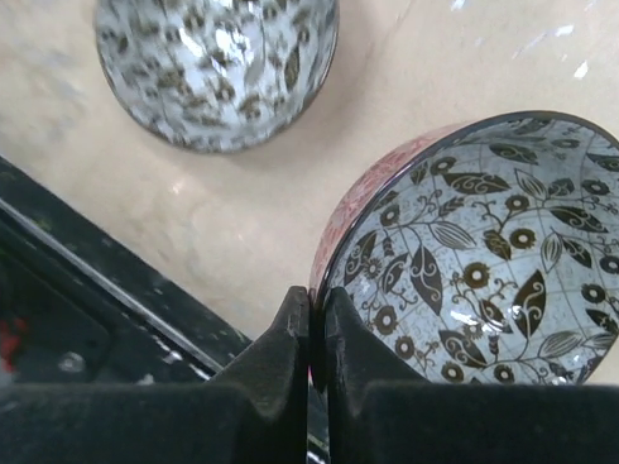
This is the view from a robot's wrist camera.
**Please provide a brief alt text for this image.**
A black gripper is positioned at the rim of a bowl decorated with dark leaves and flowers, with another patterned dish nearby.

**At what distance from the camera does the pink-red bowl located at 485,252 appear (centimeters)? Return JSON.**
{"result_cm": 18.7}

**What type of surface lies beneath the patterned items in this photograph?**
A glossy, pale beige countertop

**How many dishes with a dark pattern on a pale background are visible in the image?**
Two such dishes are visible.

